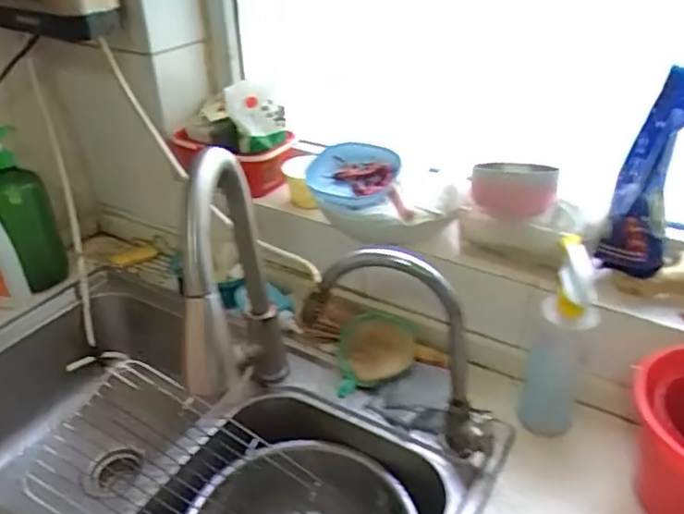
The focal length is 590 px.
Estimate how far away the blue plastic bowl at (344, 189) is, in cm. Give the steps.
Endpoints: (305, 173), (399, 173)
True size ≈ 14.1 cm
Apparent size = 399 - 305 = 94 px
Depth = focal length · true size / apparent size = 590 · 14.1 / 94 = 88.5 cm
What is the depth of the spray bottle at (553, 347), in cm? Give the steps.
Endpoints: (580, 237), (530, 431)
True size ≈ 24.4 cm
Apparent size = √((580 - 530)² + (431 - 237)²) = 200 px
Depth = focal length · true size / apparent size = 590 · 24.4 / 200 = 72.0 cm
